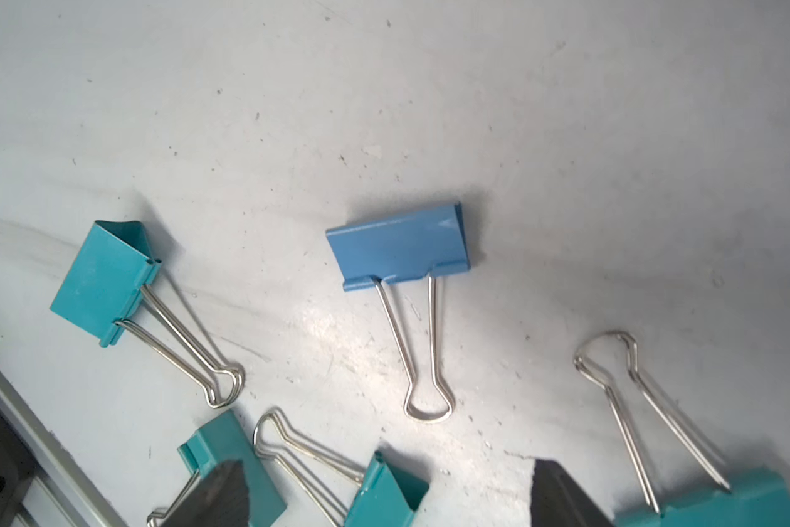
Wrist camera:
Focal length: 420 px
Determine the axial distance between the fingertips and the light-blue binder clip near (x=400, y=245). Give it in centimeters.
~7.9 centimeters.

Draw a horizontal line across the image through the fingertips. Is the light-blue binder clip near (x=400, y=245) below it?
No.

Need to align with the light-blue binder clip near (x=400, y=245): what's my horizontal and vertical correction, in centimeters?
0.4 centimeters to the right, 1.6 centimeters up.

